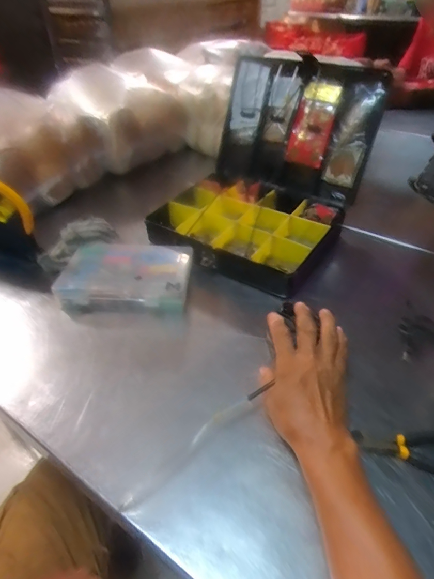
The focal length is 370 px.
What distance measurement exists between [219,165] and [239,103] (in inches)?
4.89

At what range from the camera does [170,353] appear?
495 mm

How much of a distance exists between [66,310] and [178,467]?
0.292m

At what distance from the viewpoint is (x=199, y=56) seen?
1.092 meters

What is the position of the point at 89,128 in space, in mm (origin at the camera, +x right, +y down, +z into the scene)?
(-251, -315, 726)

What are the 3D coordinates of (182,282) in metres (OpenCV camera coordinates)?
(-0.050, -0.010, 0.529)

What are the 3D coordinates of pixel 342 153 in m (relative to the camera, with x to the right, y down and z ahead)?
(0.222, -0.240, 0.655)

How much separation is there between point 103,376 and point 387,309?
1.343ft

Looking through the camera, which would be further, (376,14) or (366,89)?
(376,14)

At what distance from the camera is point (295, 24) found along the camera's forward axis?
2.314 meters

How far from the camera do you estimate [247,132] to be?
29.15 inches

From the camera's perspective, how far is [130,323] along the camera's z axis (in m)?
0.525

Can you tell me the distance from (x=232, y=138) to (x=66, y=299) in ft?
1.470

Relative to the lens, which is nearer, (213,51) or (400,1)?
(213,51)

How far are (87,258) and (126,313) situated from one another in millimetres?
130

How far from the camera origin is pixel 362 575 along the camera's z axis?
10.62 inches

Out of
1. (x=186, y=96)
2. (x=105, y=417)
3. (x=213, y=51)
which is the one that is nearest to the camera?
(x=105, y=417)

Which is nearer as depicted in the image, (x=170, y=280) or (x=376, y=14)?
(x=170, y=280)

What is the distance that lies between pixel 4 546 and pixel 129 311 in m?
0.344

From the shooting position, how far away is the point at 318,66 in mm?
636

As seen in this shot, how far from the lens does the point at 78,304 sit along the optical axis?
543 mm

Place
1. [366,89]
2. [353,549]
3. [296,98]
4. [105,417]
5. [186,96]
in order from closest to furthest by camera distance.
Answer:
[353,549]
[105,417]
[366,89]
[296,98]
[186,96]

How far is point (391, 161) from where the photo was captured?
1271 millimetres
